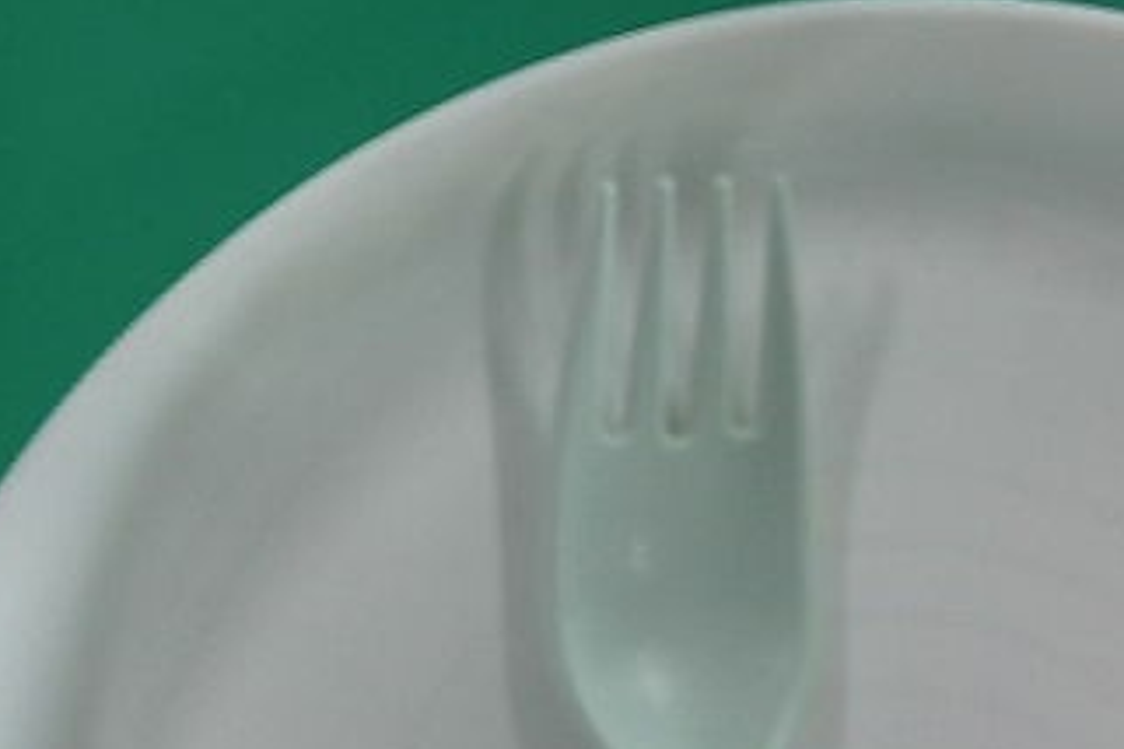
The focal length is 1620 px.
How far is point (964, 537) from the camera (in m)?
0.15
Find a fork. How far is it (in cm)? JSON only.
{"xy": [677, 533], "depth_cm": 14.9}
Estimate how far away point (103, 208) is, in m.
0.16
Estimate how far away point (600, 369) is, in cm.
14.9
